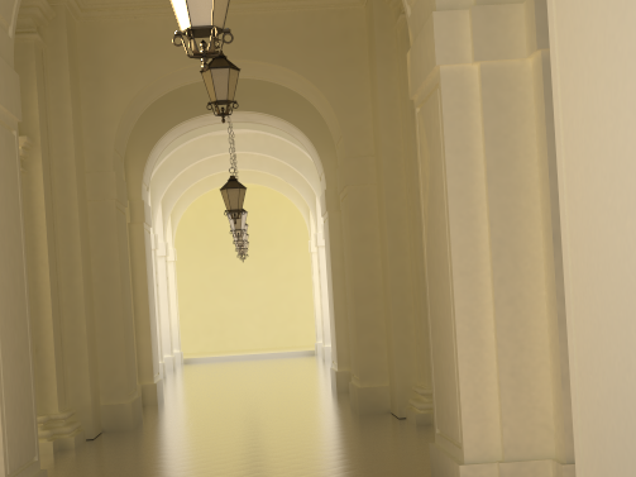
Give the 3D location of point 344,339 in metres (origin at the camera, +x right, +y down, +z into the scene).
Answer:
(0.52, 2.00, 21.68)

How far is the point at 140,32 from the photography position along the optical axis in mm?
17300

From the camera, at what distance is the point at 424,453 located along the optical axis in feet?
40.6

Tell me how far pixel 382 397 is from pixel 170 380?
42.8 feet

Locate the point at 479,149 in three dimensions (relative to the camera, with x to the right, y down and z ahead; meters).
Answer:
(1.28, -0.69, 8.85)

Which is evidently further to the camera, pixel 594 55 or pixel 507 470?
pixel 507 470

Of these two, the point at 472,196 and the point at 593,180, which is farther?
the point at 472,196

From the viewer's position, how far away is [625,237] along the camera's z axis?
4.73 m

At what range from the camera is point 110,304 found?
17000 millimetres

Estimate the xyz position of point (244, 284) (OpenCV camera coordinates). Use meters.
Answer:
(-2.90, 1.82, 43.74)

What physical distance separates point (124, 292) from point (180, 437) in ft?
9.77

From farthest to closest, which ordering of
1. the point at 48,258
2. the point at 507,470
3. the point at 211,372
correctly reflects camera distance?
1. the point at 211,372
2. the point at 48,258
3. the point at 507,470

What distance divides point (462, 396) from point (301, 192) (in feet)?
86.1

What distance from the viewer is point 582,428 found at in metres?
5.47

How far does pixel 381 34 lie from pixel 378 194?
2381 millimetres

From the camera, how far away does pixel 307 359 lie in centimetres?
3535

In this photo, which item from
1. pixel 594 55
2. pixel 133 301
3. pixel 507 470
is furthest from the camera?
pixel 133 301

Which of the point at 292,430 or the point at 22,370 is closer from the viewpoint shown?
the point at 22,370

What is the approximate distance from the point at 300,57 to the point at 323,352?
18206 millimetres

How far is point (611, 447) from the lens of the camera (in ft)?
16.5

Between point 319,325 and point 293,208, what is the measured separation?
715cm

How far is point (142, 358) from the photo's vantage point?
2143cm

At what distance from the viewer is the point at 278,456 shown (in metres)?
12.9
